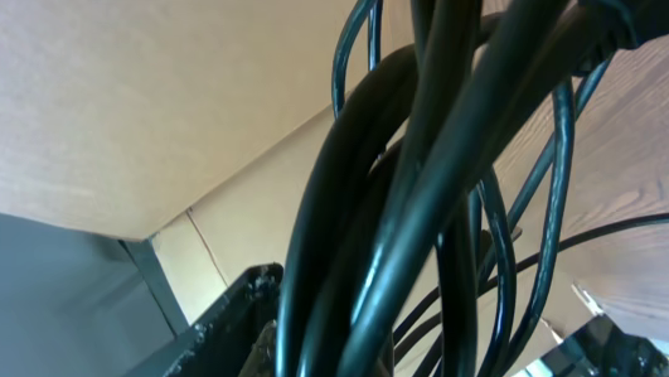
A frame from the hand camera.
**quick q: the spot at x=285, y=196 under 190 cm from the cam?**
yes

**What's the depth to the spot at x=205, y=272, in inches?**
around 43.0 in

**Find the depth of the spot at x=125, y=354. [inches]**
around 136.3 in

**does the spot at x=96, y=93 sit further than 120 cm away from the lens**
no

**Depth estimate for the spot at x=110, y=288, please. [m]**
around 3.584 m

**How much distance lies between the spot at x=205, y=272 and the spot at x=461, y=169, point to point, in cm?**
around 111.6 cm

